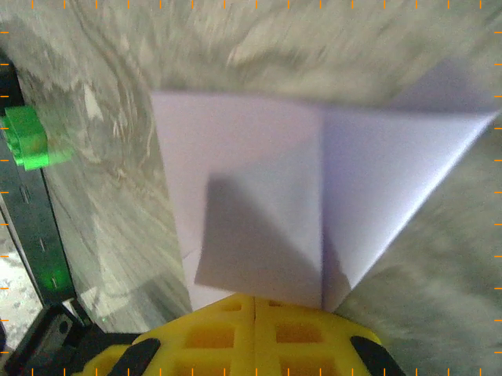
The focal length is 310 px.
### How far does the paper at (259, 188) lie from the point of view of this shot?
Approximately 8.1cm

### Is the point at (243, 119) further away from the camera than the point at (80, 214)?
No

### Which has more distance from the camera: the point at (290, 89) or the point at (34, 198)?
The point at (34, 198)

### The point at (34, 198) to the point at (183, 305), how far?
Approximately 28.7cm

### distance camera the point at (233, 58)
Approximately 7.1cm

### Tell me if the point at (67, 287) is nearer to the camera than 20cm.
No

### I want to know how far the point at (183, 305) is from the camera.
Approximately 14.7cm

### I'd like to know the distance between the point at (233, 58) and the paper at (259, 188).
Approximately 3.3cm

